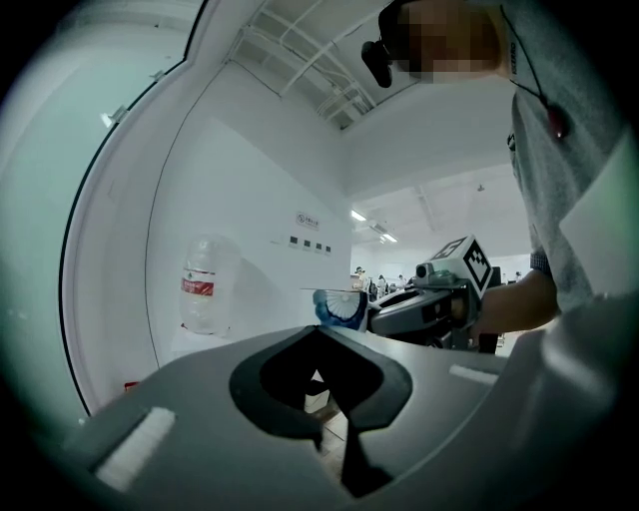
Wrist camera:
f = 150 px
Estimate the distance between the camera and the spot at (292, 126). [inches] 51.9 inches
does the camera sit more than 62 inches from the spot at (185, 201) no
distance from camera to the spot at (212, 165) in inches? 29.9 inches
How much is the distance from the spot at (268, 135) to the spot at (212, 165) in inches? 25.3 inches
the depth at the spot at (256, 147) in inches? 40.0 inches
Of the spot at (268, 135) and the spot at (328, 179), which lies nearer to the camera? the spot at (268, 135)
